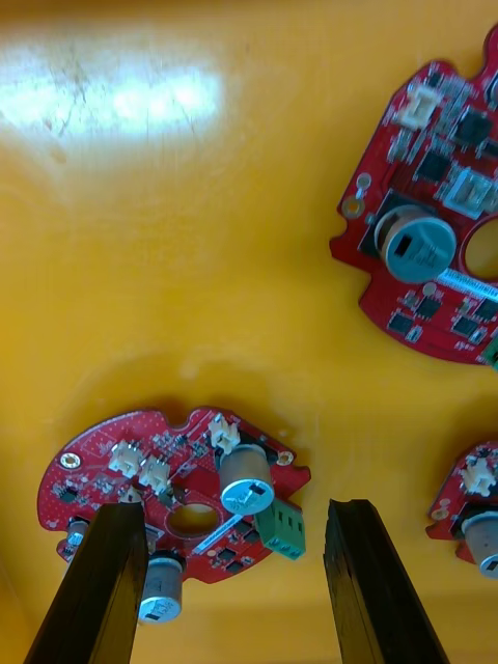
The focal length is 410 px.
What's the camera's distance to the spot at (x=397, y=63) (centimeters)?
10 cm.

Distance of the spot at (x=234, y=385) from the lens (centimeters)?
14 cm.

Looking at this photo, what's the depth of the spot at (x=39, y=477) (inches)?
6 in.

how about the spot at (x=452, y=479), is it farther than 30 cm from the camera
No.

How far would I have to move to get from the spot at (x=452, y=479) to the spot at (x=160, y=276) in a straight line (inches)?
5 in.

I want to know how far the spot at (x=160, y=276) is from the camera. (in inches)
5 in.

